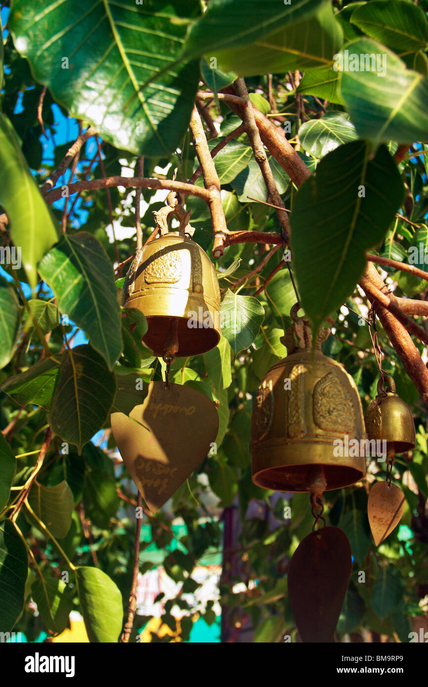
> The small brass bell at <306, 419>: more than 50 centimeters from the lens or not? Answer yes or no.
Yes
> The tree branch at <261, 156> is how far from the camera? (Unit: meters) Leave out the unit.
0.990
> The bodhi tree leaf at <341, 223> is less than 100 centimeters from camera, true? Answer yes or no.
Yes
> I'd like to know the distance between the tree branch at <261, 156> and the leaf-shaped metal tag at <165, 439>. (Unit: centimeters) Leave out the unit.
28.9
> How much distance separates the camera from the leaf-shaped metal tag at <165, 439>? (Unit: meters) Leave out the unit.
0.944
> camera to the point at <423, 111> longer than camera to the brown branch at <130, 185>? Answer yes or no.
No
